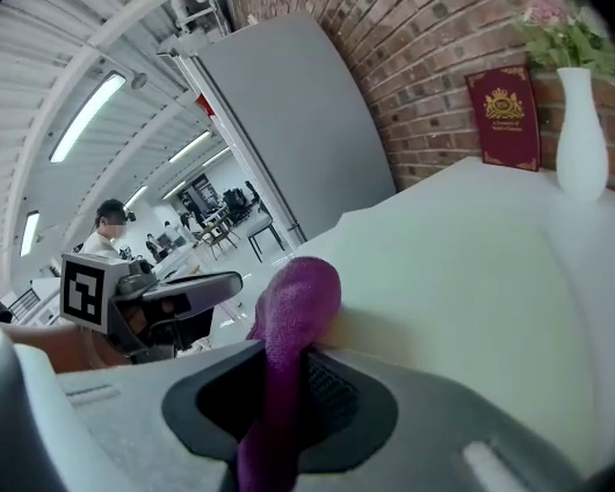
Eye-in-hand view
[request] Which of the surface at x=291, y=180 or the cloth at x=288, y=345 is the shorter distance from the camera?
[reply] The nearer one is the cloth at x=288, y=345.
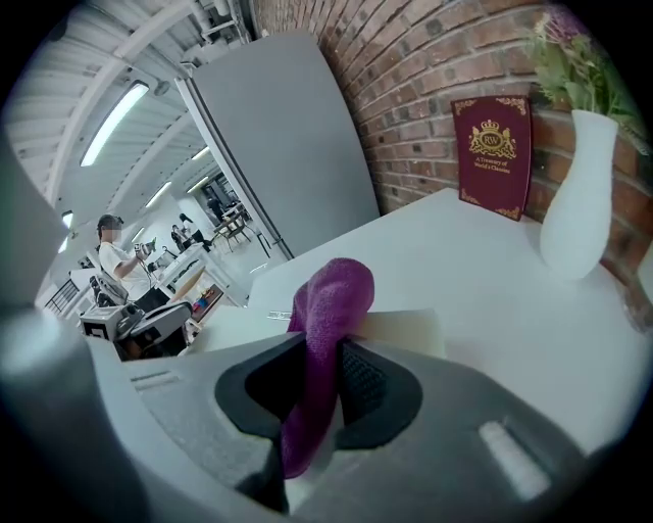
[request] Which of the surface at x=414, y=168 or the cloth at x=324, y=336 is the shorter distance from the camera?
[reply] The nearer one is the cloth at x=324, y=336.
